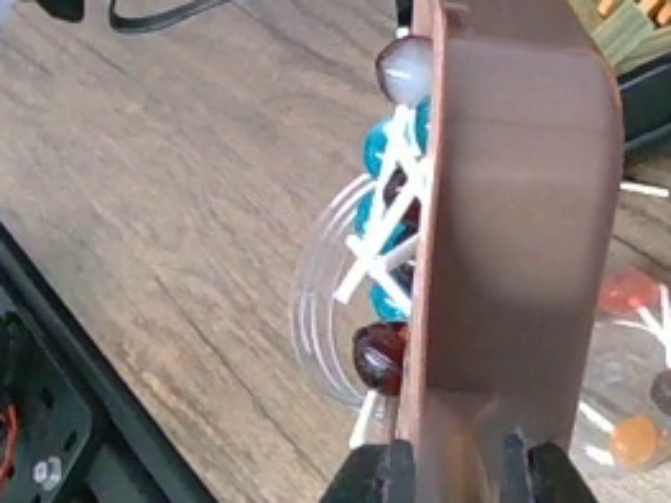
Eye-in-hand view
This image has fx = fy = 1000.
distance camera pixel <539, 465>
[cm]
9
What's the depth to pixel <141, 453> (cm)?
48
I'd like to know the distance between pixel <521, 70> and pixel <636, 445>. [cm]
23
From the camera, how far is pixel <292, 52> (cm)?
49
What's the z-distance of pixel <172, 420> from the camera (cm)?
47
